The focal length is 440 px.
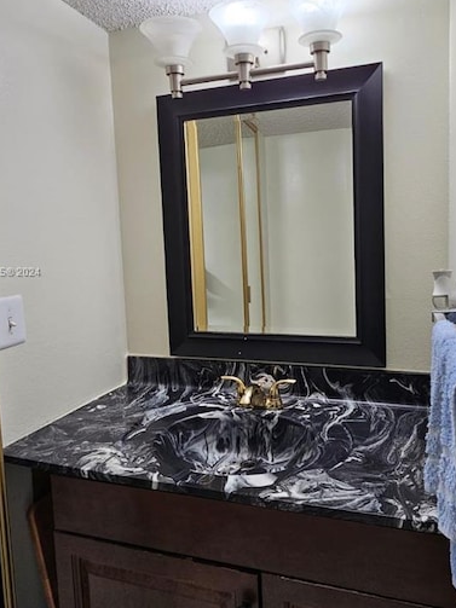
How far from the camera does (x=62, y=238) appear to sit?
130 centimetres

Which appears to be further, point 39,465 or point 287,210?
point 287,210

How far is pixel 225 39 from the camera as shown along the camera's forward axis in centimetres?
116

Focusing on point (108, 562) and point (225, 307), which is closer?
point (108, 562)

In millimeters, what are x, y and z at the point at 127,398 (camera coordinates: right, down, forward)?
(-310, 292, 1455)

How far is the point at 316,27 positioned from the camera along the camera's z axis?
1040mm

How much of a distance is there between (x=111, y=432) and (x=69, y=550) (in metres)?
0.27

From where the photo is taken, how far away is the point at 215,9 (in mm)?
1120

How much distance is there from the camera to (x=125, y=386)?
1554 millimetres

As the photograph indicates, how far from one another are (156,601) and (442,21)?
155cm

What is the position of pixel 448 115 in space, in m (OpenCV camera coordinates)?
(0.58, -0.50, 1.07)

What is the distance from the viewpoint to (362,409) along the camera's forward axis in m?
1.23

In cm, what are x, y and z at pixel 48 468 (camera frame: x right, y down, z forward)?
(-39, 36, 105)

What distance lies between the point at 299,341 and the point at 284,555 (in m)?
0.58

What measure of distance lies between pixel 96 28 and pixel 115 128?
31 centimetres

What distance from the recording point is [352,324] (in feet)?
4.15

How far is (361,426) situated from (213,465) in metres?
0.40

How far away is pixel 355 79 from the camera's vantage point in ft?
3.71

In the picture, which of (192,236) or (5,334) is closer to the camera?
(5,334)

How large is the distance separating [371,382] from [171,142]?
957 millimetres

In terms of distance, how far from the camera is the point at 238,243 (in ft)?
4.47
